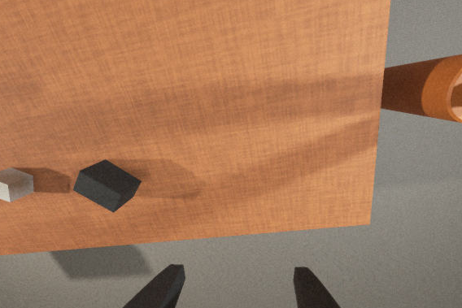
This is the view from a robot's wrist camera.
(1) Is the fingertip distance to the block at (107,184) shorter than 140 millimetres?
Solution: No
